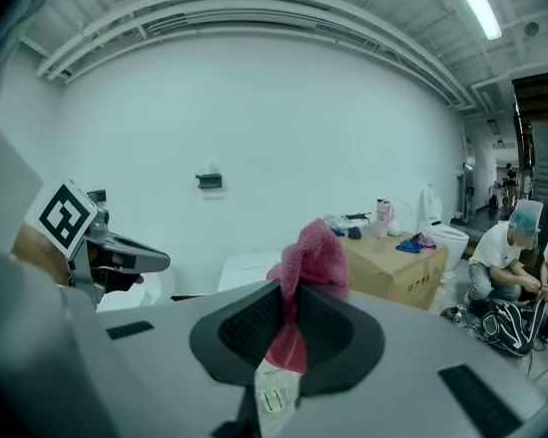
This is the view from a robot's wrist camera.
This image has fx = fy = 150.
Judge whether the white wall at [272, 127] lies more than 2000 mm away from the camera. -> no
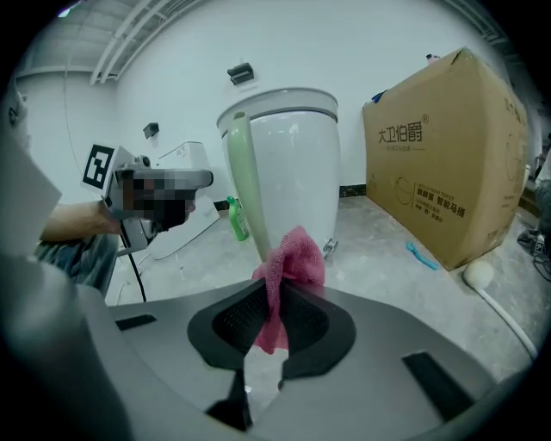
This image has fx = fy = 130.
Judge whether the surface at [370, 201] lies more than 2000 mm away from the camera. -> no
